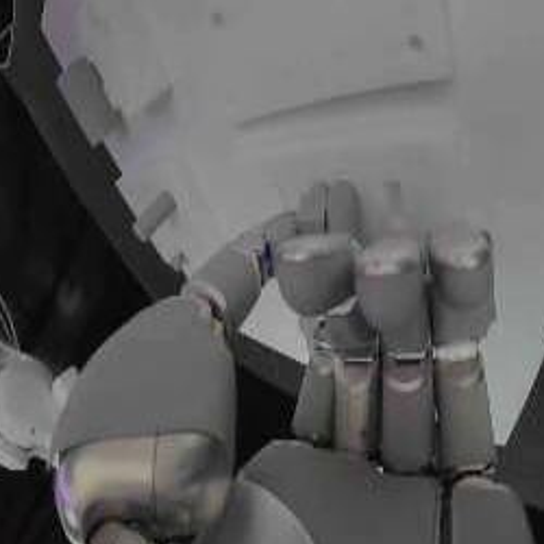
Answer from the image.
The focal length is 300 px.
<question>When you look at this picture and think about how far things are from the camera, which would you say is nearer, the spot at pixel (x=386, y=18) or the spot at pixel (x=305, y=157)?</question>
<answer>The spot at pixel (x=386, y=18).</answer>
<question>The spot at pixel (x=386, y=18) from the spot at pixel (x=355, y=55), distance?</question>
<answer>Approx. 16 mm.</answer>
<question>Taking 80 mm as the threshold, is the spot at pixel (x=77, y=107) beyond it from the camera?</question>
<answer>Yep.</answer>
